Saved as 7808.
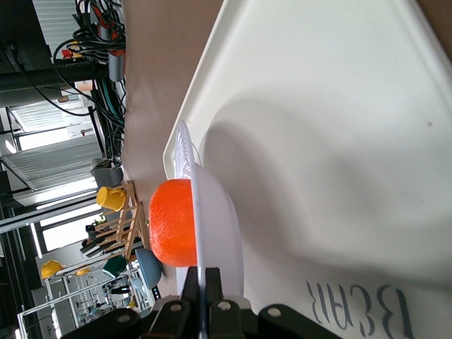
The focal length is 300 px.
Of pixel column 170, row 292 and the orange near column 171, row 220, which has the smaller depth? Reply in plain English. It's the orange near column 171, row 220.
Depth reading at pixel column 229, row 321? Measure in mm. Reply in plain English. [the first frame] Somewhere near 106 millimetres.
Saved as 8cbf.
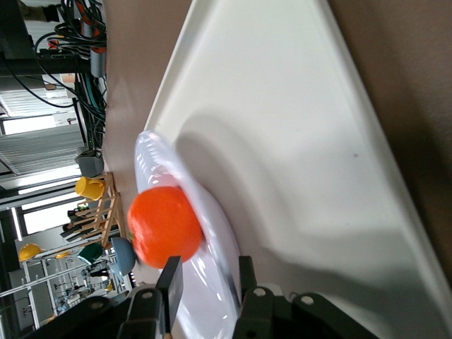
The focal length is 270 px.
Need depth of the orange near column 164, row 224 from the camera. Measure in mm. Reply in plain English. About 193 millimetres from the camera.
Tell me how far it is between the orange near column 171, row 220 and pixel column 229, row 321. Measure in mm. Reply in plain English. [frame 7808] It's about 99 millimetres.
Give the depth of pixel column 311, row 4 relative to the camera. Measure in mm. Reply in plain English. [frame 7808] Approximately 134 millimetres.
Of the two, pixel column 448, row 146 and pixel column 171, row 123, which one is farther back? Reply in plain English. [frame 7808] Farther: pixel column 171, row 123
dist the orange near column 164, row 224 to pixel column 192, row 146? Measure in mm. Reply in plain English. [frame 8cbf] Straight line: 76 millimetres.
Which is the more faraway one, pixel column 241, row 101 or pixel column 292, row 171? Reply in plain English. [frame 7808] Pixel column 241, row 101 is more distant.
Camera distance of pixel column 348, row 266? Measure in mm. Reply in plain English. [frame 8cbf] Maybe 118 millimetres.
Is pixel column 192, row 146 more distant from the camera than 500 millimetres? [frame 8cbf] no
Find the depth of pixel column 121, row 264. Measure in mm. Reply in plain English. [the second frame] Maybe 880 millimetres.
